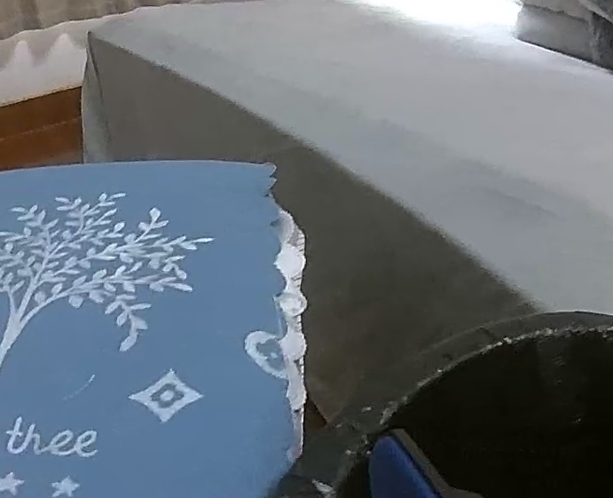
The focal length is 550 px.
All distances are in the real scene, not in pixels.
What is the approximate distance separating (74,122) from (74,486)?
2141mm

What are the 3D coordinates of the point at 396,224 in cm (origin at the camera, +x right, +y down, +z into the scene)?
(9.7, -2.7, 58.2)

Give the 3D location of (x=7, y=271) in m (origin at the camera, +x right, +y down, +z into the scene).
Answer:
(-0.198, 0.013, 0.323)

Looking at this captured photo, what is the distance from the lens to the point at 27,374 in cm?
24.6

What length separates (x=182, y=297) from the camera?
307 millimetres

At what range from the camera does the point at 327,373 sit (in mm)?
778

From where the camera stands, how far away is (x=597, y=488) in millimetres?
270

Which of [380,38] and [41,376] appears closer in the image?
[41,376]

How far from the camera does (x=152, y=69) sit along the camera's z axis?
114.2 cm

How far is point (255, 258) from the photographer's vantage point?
13.72 inches

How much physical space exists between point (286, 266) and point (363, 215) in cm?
28.1

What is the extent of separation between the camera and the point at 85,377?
249mm

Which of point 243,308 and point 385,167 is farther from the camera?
point 385,167

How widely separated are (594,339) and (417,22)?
135.9 cm

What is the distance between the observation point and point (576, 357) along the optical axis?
0.862ft

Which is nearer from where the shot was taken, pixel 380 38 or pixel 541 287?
pixel 541 287

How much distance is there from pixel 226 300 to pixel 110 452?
0.387ft
